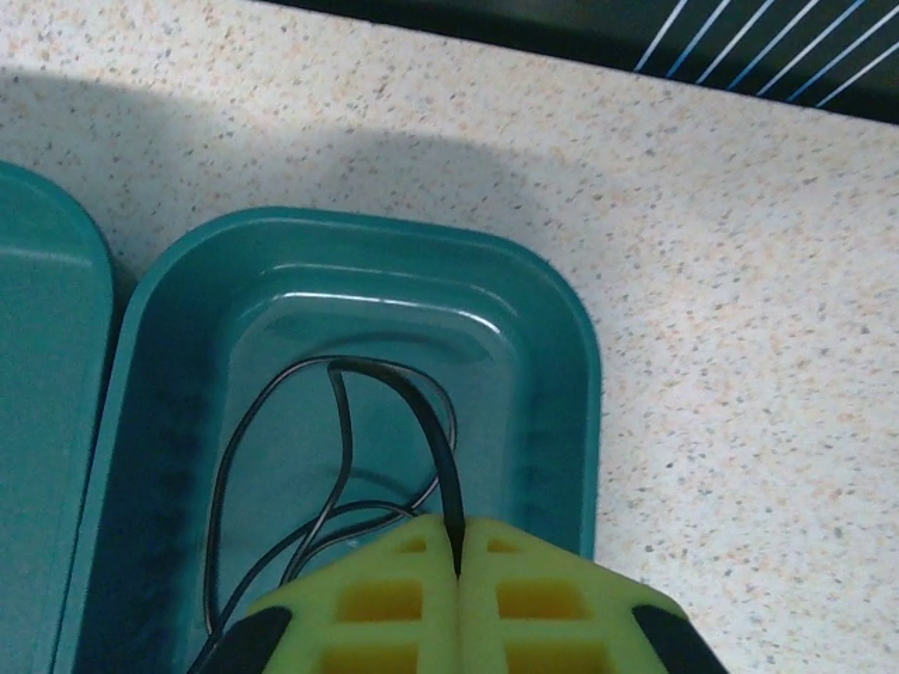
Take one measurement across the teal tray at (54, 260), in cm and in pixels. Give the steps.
Physical size ≈ 14.3 cm
Edges: (56, 187), (56, 639)
Apparent size = 639 − 187 = 452 px
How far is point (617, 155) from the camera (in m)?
0.284
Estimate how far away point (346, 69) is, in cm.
27.3
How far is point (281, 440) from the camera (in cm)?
24.0
